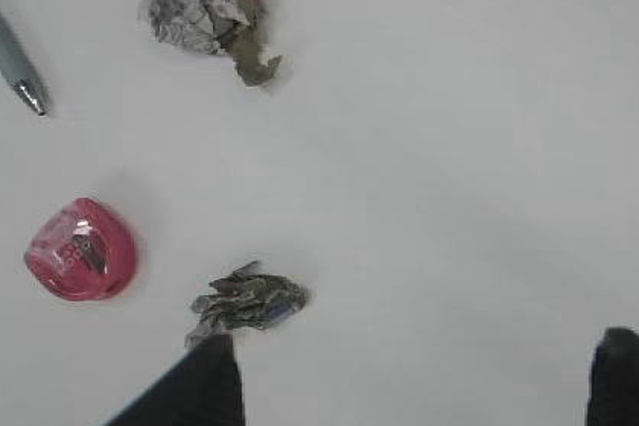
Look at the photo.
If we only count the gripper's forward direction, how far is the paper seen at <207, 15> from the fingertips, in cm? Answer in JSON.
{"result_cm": 23}
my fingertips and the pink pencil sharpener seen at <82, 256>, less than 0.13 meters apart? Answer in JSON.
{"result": false}
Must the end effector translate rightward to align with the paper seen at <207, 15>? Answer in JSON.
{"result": false}
